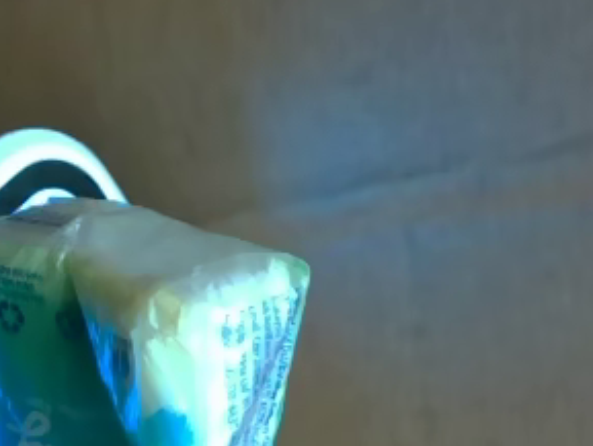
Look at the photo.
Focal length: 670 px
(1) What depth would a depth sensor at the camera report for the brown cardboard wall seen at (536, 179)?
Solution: 171 millimetres.
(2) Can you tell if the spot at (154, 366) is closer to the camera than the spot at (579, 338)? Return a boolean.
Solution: True
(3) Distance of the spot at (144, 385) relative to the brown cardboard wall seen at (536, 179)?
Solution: 122 millimetres.
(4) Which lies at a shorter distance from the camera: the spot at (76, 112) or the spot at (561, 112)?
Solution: The spot at (561, 112).
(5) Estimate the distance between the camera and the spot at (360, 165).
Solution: 186 millimetres.
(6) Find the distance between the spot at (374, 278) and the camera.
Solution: 194 millimetres.
